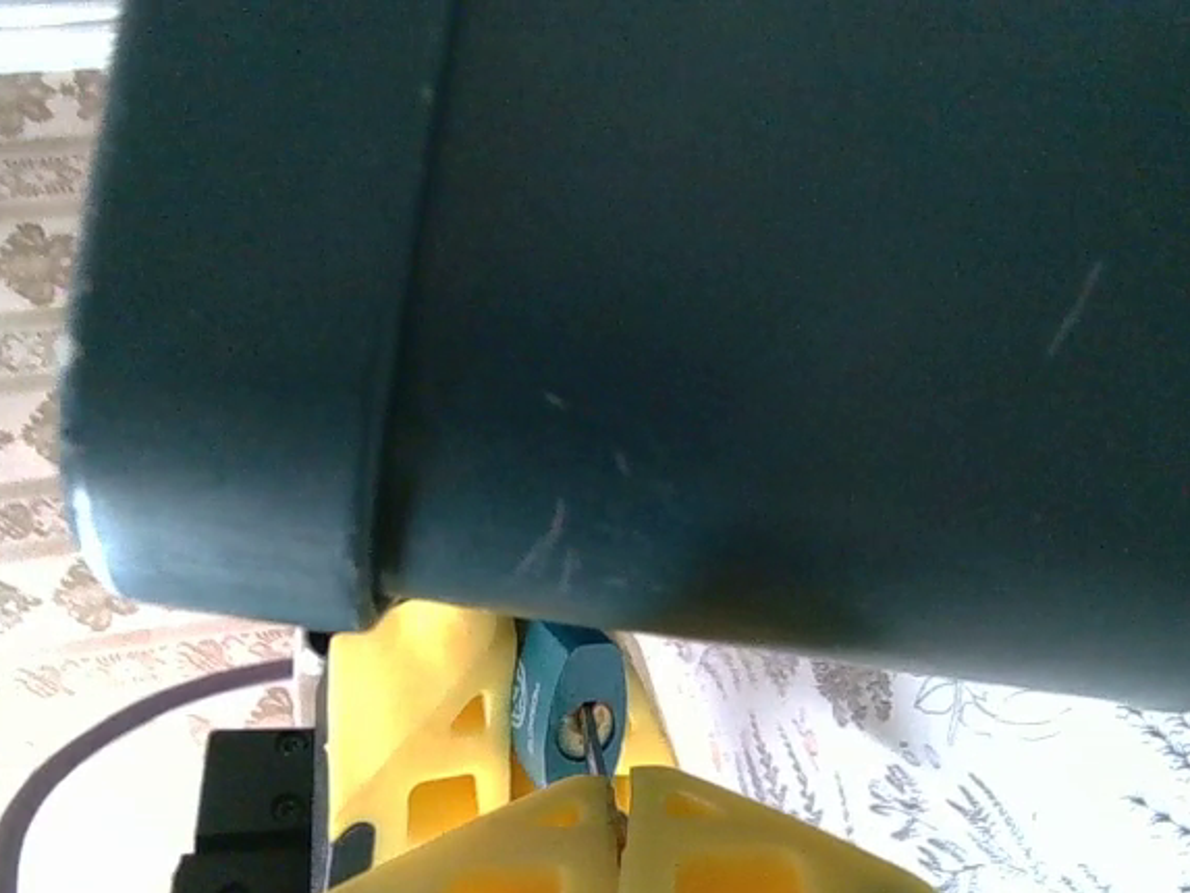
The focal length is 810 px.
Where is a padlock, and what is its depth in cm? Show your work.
Pixel: (555, 709)
Edges: (514, 705), (626, 705)
Apparent size = 626 − 514 = 112 px
Real size ≈ 1.5 cm
Depth = focal length × real size / apparent size = 810 × 1.5 / 112 = 10.8 cm
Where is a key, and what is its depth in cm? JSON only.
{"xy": [597, 750], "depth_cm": 10.8}
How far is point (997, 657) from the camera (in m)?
0.06
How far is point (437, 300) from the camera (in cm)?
5.1
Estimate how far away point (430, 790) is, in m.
0.11
